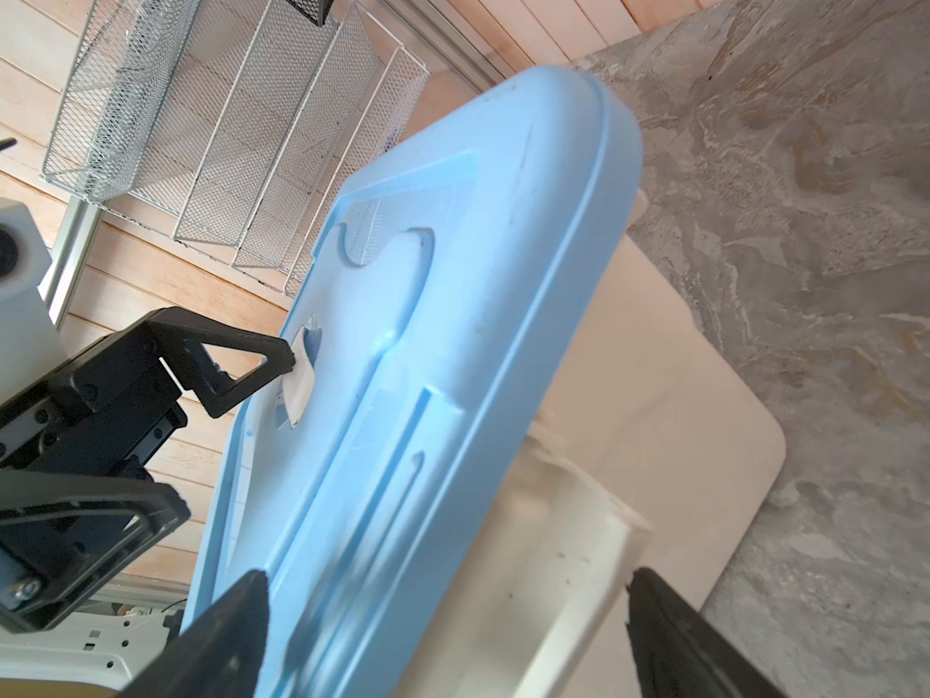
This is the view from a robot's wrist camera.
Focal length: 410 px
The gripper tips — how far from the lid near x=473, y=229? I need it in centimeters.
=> 7.7 centimeters in a straight line.
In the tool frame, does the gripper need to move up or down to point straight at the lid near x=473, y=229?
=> Move the gripper up.
